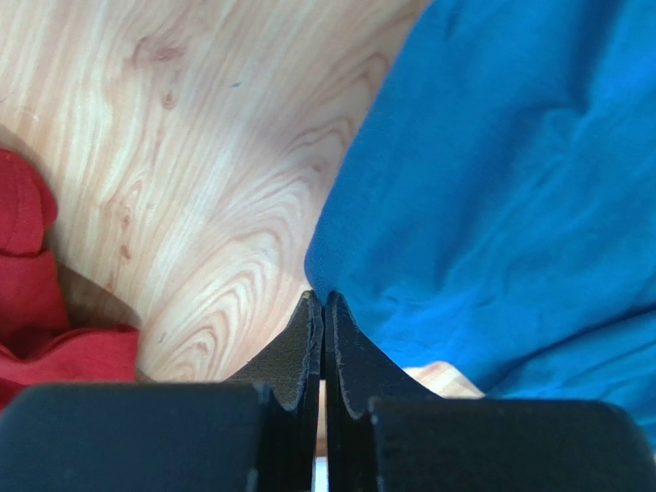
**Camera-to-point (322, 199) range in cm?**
21.8

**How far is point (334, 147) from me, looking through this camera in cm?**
20.2

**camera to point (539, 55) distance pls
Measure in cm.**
17.1

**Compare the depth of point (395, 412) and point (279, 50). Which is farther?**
point (279, 50)

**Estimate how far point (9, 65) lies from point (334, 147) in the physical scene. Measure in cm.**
15.4

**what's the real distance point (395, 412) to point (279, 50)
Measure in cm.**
17.9

